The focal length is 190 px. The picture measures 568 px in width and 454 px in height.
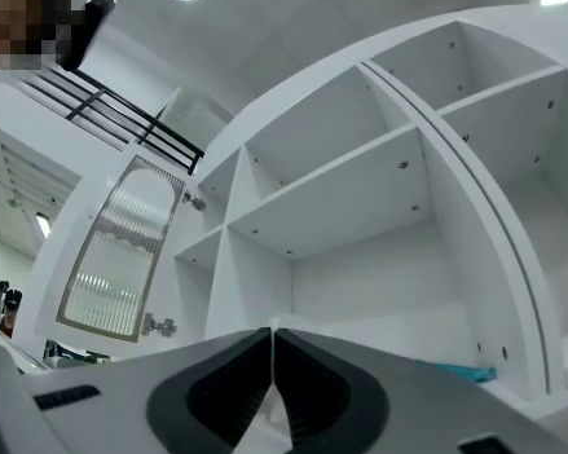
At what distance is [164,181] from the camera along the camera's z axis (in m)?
0.635

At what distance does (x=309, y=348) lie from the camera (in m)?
0.081

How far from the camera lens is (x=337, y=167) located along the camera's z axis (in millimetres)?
288

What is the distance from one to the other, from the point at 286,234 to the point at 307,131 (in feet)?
1.084

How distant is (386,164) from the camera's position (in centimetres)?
27.8

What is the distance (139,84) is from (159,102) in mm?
478

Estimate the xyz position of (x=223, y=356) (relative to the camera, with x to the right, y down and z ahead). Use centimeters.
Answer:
(-2.6, 5.6, 7.2)

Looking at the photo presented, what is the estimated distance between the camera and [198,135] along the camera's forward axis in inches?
127.00

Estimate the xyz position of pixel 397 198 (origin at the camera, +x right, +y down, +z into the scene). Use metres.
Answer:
(0.212, -0.055, 0.339)

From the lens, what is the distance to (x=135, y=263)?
0.465 metres

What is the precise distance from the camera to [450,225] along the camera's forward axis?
0.838 feet

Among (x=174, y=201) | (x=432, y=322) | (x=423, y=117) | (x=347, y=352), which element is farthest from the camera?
(x=174, y=201)

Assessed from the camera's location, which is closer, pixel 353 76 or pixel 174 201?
pixel 353 76

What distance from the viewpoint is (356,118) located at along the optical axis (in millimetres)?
513

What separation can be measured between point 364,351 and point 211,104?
13.973ft

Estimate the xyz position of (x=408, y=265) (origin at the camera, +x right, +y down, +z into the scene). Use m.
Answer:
(0.260, 0.078, 0.369)

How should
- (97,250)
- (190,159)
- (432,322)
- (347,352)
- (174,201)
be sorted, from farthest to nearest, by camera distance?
(190,159)
(174,201)
(97,250)
(432,322)
(347,352)

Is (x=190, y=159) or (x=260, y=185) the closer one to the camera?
(x=260, y=185)

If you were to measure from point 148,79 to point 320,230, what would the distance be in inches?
157.56

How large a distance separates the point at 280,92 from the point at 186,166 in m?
1.659

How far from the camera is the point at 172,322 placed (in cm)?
48.3

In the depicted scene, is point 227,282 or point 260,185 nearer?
point 227,282

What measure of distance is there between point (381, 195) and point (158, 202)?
25.63 inches
